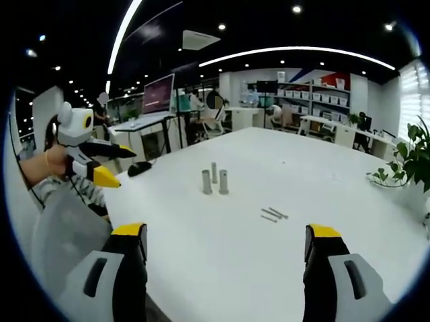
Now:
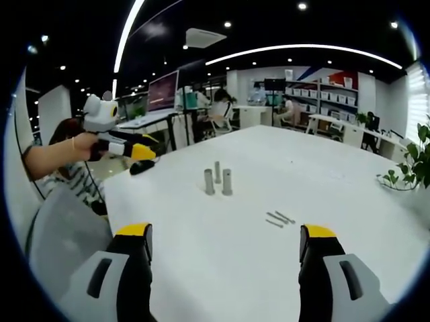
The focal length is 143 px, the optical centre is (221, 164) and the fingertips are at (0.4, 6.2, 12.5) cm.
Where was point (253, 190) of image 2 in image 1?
[248, 189]
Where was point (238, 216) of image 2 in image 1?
[235, 213]
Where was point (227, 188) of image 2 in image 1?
[224, 188]
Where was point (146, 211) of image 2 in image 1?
[147, 211]
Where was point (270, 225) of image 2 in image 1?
[265, 220]
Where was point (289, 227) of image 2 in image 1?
[282, 221]
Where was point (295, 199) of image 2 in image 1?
[288, 197]
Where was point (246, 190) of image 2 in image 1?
[241, 189]
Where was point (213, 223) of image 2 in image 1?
[212, 220]
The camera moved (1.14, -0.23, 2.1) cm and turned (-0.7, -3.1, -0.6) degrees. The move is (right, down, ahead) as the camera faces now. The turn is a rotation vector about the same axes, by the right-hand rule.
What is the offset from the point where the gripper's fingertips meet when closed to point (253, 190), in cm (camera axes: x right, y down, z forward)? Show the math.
Same point in image 1: (248, 189)
Lens distortion: small
Corrected for the turn = (248, 189) rotated by (0.7, 3.1, 0.6) degrees = (256, 188)
Shift in x = 256 - 253 = 3 px, too small to triangulate
Depth ≈ 36.2 cm
Right of the camera ≈ 8.3 cm
Down from the camera ≈ 6.8 cm
Offset = (right, down, depth) - fingertips = (8.3, 6.8, 36.2) - (0.4, 6.2, 12.5) = (7.9, 0.6, 23.7) cm
Between the fingers? no
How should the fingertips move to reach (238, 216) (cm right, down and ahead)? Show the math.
Same point in image 1: (235, 213)
Lens distortion: small
Corrected for the turn = (235, 213) rotated by (0.7, 3.1, 0.6) degrees = (242, 212)
Shift in x = 242 - 238 = 4 px, too small to triangulate
Depth ≈ 28.3 cm
Right of the camera ≈ 3.6 cm
Down from the camera ≈ 11.0 cm
Offset = (right, down, depth) - fingertips = (3.6, 11.0, 28.3) - (0.4, 6.2, 12.5) = (3.2, 4.8, 15.8) cm
Between the fingers? no
